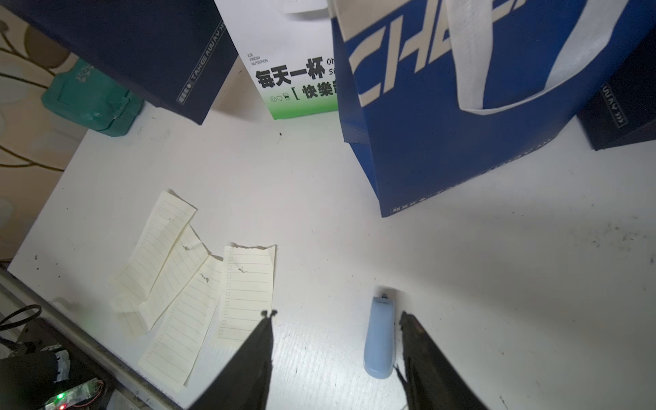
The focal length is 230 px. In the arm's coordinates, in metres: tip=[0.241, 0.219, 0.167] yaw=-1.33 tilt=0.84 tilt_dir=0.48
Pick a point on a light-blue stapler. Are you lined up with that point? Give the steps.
Light-blue stapler: at (379, 337)
Going straight down, the gripper lands at: (371, 308)
Error right in the picture ≈ 0.007 m
Error up in the picture ≈ -0.021 m
Picture right, in the arm's axes = (cos(yaw), sin(yaw)) = (cos(-1.33), sin(-1.33)) = (0.238, -0.971)
Picture up, in the arm's axes = (-sin(yaw), cos(yaw)) = (0.971, 0.238)
Move = error right * picture right + error up * picture up = 0.007 * (0.238, -0.971) + (-0.021) * (0.971, 0.238) = (-0.019, -0.012) m
Goal = tip + move = (0.241, 0.219) + (-0.019, -0.012) = (0.222, 0.207) m
Length of the move = sqrt((-0.019)^2 + (-0.012)^2) = 0.022 m
Lined up (within 0.02 m)? 0.022 >= 0.02, so no
